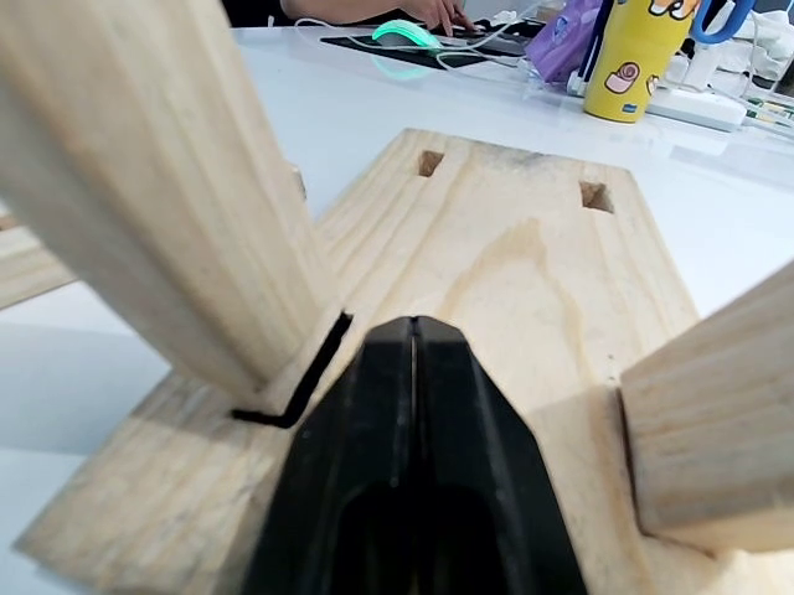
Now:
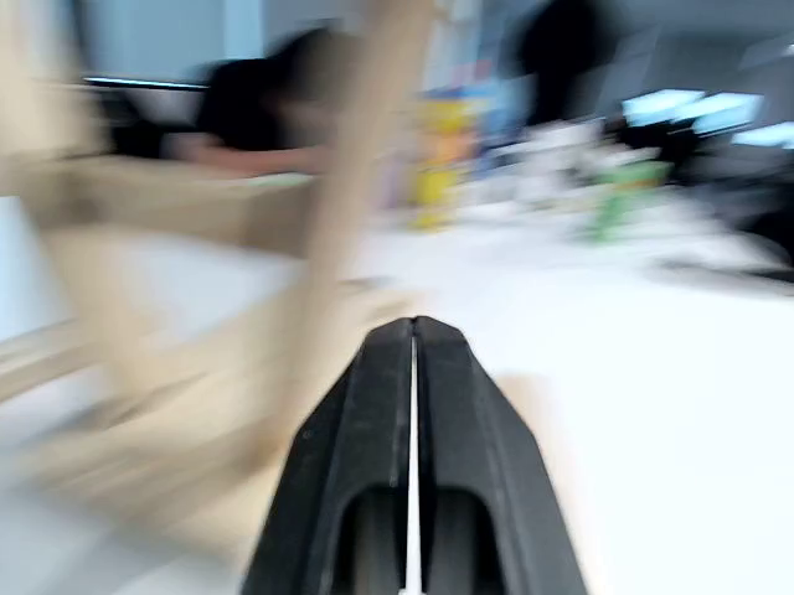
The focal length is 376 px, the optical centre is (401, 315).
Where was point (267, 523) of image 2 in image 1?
on the gripper
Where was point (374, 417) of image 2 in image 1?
on the gripper
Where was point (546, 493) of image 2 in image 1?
on the gripper
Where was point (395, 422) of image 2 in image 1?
on the gripper
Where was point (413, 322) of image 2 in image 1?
on the gripper
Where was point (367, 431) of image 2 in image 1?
on the gripper
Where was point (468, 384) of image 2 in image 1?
on the gripper
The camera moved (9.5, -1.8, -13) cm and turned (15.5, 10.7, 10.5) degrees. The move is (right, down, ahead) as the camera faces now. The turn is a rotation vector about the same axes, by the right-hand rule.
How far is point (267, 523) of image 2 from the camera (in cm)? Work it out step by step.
Match in image 1: it moves with the camera, so can't triangulate
Estimated depth ≈ 5.4 cm
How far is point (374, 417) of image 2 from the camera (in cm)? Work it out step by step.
Match in image 1: it moves with the camera, so can't triangulate
Estimated depth ≈ 6.3 cm
